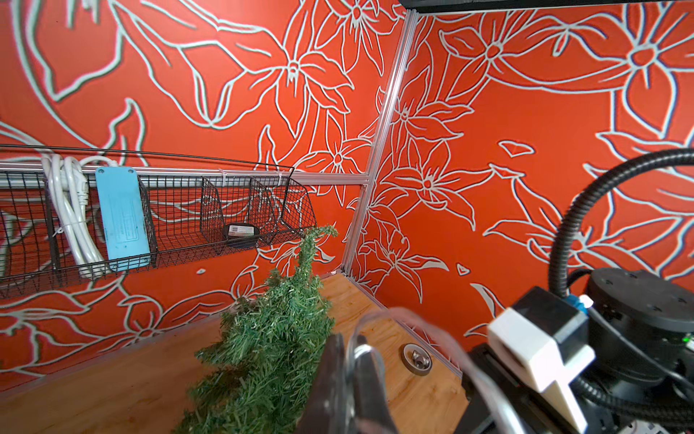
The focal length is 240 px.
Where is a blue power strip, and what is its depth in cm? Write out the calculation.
Location: (116, 179)
Edges: (115, 166), (130, 268)
Span in pixels = √((130 − 115)² + (268 − 166)²) = 103 px
Physical span ≈ 15.7 cm
Distance from the camera = focal length × physical span / span in pixels = 240 × 15.7 / 103 = 36.6 cm
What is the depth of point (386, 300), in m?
0.992
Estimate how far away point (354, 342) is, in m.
0.092
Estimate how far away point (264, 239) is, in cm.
58.1
